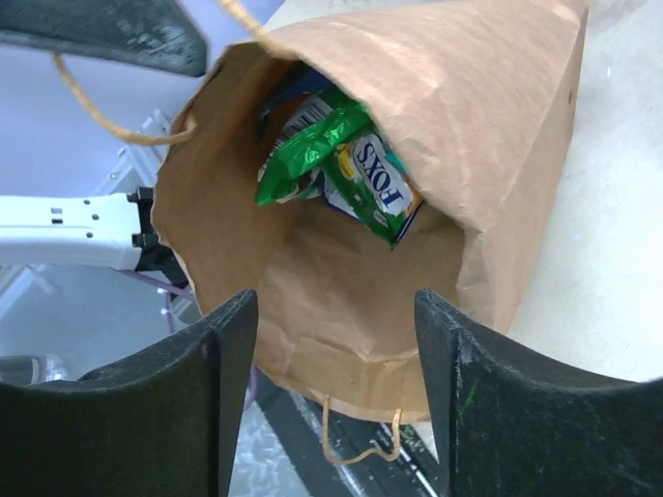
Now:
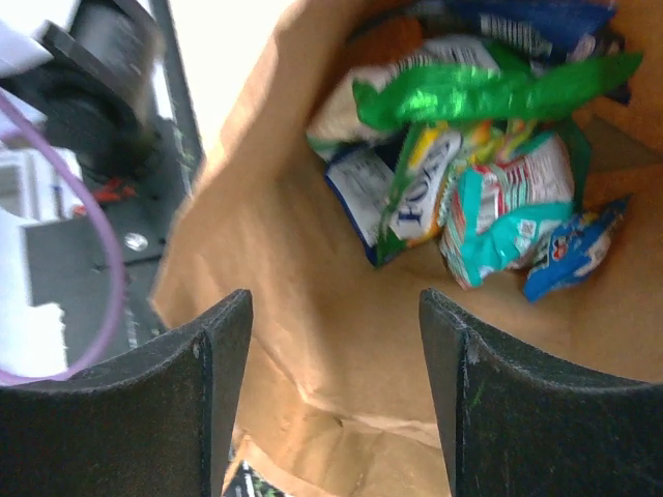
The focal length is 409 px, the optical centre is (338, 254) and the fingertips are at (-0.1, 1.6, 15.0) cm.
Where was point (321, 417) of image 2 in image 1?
[375, 367]
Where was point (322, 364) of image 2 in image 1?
[372, 332]
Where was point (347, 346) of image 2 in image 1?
[385, 312]
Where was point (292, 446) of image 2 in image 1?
[363, 391]
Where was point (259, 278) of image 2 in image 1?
[300, 301]
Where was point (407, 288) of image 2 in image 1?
[423, 245]
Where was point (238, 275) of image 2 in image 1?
[283, 308]
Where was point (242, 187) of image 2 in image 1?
[261, 258]
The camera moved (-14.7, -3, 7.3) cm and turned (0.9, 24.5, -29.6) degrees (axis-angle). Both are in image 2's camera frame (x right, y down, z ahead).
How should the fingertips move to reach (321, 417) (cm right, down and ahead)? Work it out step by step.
Same point in image 1: (375, 367)
Lens distortion: small
Without the rotation = (375, 367) rotated by (-0.9, -24.5, 29.6) degrees = (132, 340)
Disparity in x = 132 − 321 = -189 px
Pixels from centre = 132 − 338 = -206 px
Depth = (focal length × move right − pixels from centre × move ahead) ÷ disparity = (409 × (-14.7) − (-206) × 7.3) ÷ (-189) = (-6012.3 − (-1503.8)) ÷ (-189) = -4508.5 ÷ (-189) = 23.9 cm
Right of the camera = (x − centre x) × depth ÷ focal length = (321 − 338) × 23.9 ÷ 409 = -1.0 cm
Down from the camera = (y − centre y) × depth ÷ focal length = (417 − 254) × 23.9 ÷ 409 = 9.5 cm
From the fingertips = (right, down, depth) − fingertips = (-1.0, 9.5, 23.9) − (-0.1, 1.6, 15.0) = (-0.9, 7.9, 8.9) cm
If I closed now, would that point be between the fingertips? no
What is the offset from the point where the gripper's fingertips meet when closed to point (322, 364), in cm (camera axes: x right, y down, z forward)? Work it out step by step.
Same point in image 1: (372, 332)
Lens distortion: small
Without the rotation = (372, 332) rotated by (-0.9, -24.5, 29.6) degrees = (149, 305)
Disparity in x = 149 − 322 = -173 px
Pixels from centre = 149 − 338 = -189 px
Depth = (focal length × move right − pixels from centre × move ahead) ÷ disparity = (409 × (-14.7) − (-189) × 7.3) ÷ (-173) = (-6012.3 − (-1379.7)) ÷ (-173) = -4632.6 ÷ (-173) = 26.8 cm
Right of the camera = (x − centre x) × depth ÷ focal length = (322 − 338) × 26.8 ÷ 409 = -1.0 cm
Down from the camera = (y − centre y) × depth ÷ focal length = (364 − 254) × 26.8 ÷ 409 = 7.2 cm
From the fingertips = (right, down, depth) − fingertips = (-1.0, 7.2, 26.8) − (-0.1, 1.6, 15.0) = (-0.9, 5.6, 11.8) cm
If I closed now, would that point be between the fingertips? no
